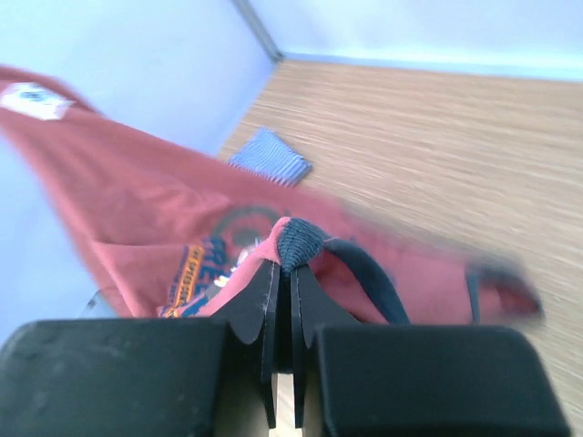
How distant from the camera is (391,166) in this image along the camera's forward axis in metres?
0.621

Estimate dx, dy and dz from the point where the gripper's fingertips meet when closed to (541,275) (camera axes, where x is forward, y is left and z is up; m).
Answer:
(0.292, -0.313, -0.054)

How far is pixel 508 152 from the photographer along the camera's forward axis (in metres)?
0.531

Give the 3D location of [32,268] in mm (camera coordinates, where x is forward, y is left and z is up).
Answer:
(753, 556, -107)

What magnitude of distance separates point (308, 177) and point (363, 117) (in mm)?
161

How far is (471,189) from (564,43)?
0.253 metres

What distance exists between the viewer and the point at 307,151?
0.735 metres

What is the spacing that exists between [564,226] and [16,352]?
0.563 metres

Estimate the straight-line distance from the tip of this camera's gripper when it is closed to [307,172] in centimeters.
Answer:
57.1

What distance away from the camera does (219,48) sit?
87.0 centimetres

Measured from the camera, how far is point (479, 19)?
0.563m

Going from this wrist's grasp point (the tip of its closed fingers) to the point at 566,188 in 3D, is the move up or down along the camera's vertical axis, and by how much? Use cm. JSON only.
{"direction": "up", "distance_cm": 5.7}

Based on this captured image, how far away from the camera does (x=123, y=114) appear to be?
30.34 inches

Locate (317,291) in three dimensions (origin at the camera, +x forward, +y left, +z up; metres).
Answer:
(0.098, -0.007, -0.020)

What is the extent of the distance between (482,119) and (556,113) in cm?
9.8

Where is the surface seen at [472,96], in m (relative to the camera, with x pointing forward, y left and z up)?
(0.604, -0.307, 0.207)

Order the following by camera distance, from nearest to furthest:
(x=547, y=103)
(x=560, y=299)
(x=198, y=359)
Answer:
(x=198, y=359) → (x=560, y=299) → (x=547, y=103)

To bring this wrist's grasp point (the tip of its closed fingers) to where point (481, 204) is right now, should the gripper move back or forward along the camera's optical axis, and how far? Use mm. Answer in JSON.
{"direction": "forward", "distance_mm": 368}

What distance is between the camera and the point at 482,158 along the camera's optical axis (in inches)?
21.53

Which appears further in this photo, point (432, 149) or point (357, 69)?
point (357, 69)

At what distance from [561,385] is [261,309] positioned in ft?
0.207

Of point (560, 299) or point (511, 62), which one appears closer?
point (560, 299)

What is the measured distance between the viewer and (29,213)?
71.3cm

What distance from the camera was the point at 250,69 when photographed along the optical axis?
0.953 m

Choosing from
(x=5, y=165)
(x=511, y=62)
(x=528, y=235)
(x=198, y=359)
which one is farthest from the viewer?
(x=5, y=165)
